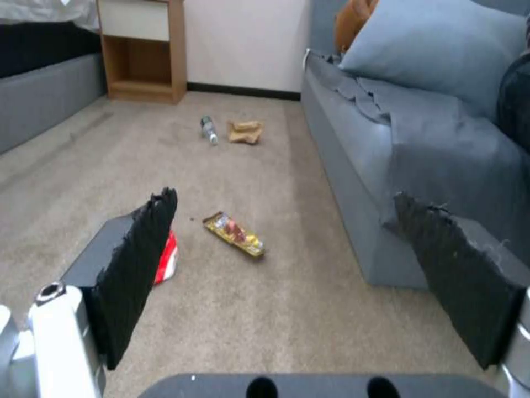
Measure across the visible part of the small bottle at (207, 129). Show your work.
Physical span: about 13.8 cm
Edges: (204, 117), (212, 145)
Span in pixels = sqrt((212 - 204)^2 + (145 - 117)^2) = 29 px
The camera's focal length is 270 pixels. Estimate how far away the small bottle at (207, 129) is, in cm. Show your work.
Distance from the camera = focal length * physical span / span in pixels = 270 * 13.8 / 29 = 128.5 cm
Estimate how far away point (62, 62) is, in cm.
130.9
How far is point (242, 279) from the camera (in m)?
0.655
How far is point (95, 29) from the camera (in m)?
1.485
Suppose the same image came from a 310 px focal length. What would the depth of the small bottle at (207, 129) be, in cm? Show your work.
Distance from the camera = focal length * physical span / span in pixels = 310 * 13.8 / 29 = 147.5 cm
